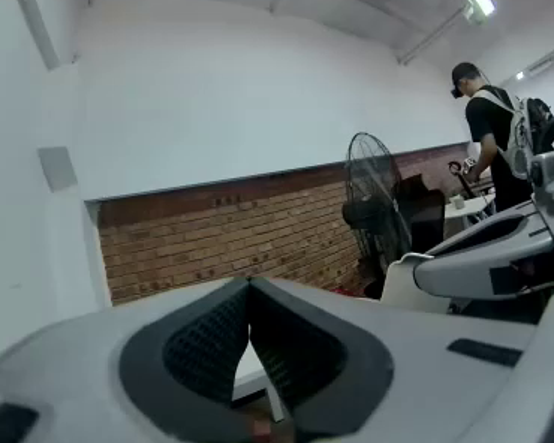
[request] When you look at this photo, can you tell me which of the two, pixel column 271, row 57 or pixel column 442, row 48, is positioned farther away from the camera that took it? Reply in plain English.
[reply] Pixel column 442, row 48 is the farther one.
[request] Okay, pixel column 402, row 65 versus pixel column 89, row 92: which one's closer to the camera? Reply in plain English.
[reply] Closer: pixel column 89, row 92
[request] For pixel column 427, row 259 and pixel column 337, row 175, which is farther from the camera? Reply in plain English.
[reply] Pixel column 337, row 175 is more distant.
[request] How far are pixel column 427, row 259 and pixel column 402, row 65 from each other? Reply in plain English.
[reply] ~13.1 ft
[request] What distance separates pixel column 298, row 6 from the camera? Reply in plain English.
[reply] Looks like 5.6 ft.
